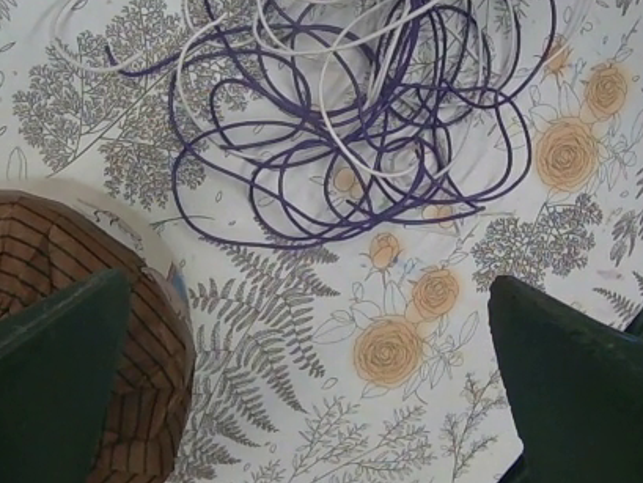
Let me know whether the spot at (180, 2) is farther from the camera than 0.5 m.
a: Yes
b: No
b: No
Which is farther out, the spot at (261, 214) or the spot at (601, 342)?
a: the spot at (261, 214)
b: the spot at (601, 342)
a: the spot at (261, 214)
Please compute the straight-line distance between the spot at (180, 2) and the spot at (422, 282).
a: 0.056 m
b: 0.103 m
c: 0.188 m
c: 0.188 m
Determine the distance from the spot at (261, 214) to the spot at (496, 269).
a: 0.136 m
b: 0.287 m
a: 0.136 m
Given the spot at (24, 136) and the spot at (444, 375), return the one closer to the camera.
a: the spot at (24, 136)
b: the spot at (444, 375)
a: the spot at (24, 136)
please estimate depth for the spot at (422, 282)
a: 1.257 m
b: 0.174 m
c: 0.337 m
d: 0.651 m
c: 0.337 m
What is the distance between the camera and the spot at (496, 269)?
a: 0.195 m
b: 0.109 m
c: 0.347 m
c: 0.347 m
